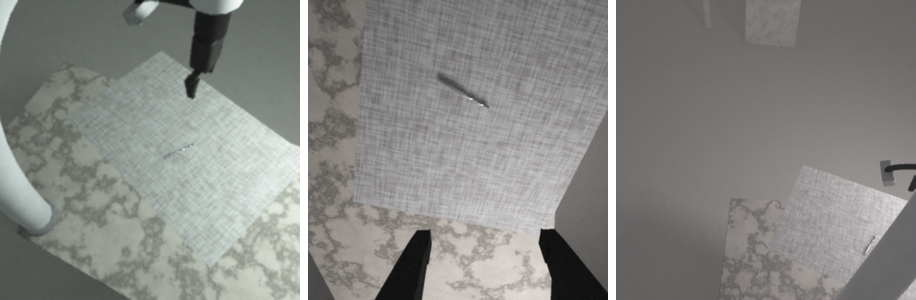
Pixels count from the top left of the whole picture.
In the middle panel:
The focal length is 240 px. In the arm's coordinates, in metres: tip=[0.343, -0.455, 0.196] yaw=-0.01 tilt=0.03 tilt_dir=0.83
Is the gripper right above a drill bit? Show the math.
Drill bit: at (462, 92)
Where the gripper would land: (469, 109)
Gap right in the image ≈ -0.012 m
Gap up in the image ≈ 0.030 m
Image right, in the arm's axes = (cos(yaw), sin(yaw)) = (cos(-0.01), sin(-0.01)) = (1.000, -0.010)
Image up, in the arm's axes = (-sin(yaw), cos(yaw)) = (0.010, 1.000)
Move = gap right × image right + gap up × image up = -0.012 × (1.000, -0.010) + 0.030 × (0.010, 1.000) = (-0.012, 0.030) m
Goal = tip + move = (0.343, -0.455) + (-0.012, 0.030) = (0.331, -0.425) m
Distance to move = √((-0.012)² + 0.030²) = 0.032 m
Lined up (within 0.02 m)? 0.032 ≥ 0.02, so no
